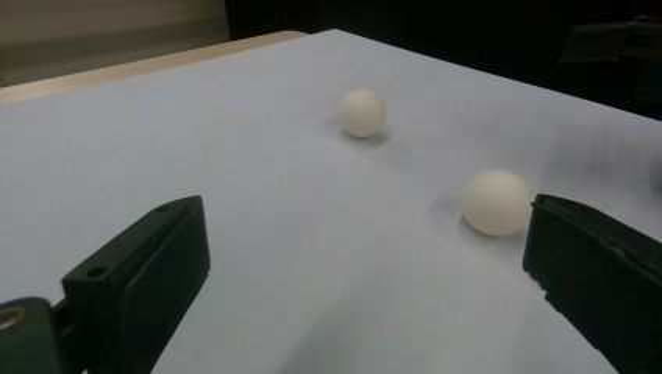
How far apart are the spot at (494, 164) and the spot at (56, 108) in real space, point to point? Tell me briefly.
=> It's about 0.37 metres.
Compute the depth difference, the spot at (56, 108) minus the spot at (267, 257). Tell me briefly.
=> I'd say 0.11 metres.
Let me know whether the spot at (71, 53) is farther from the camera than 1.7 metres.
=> No.
